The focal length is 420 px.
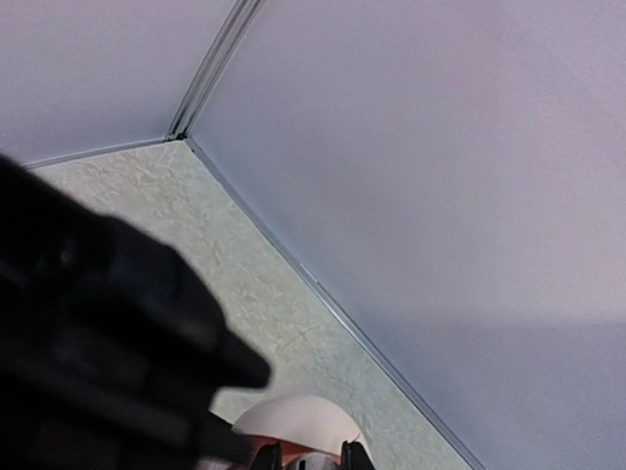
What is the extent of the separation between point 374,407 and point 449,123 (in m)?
0.432

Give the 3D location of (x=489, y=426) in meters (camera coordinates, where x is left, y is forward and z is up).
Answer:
(-0.310, 0.624, -0.331)

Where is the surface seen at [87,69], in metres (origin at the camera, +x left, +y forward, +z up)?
(0.328, 0.513, 0.245)

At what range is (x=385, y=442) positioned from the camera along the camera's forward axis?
556 mm

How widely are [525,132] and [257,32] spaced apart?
1.512 feet

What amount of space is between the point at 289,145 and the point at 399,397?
1.501 ft

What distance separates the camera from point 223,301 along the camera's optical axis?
1.864 ft

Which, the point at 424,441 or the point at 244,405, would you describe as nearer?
the point at 244,405

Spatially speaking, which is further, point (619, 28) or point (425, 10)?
point (425, 10)

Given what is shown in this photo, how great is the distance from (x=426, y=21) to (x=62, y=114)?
0.553 meters

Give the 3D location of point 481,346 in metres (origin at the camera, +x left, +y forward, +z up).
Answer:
(-0.265, 0.600, -0.174)

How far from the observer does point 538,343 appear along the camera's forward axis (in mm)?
549

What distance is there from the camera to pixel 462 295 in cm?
59.6

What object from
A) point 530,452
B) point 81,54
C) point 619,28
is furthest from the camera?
point 530,452

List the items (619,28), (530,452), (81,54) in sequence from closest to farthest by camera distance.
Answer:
(619,28) → (81,54) → (530,452)

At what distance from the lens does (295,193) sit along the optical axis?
0.701 m

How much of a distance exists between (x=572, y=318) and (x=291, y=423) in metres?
0.572

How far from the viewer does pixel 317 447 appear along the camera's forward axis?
93mm

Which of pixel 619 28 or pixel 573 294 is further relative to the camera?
pixel 573 294

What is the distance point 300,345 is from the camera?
1.956 ft

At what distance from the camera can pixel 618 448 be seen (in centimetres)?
50.3

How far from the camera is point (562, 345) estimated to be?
0.528 metres

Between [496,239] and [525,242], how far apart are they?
43 millimetres
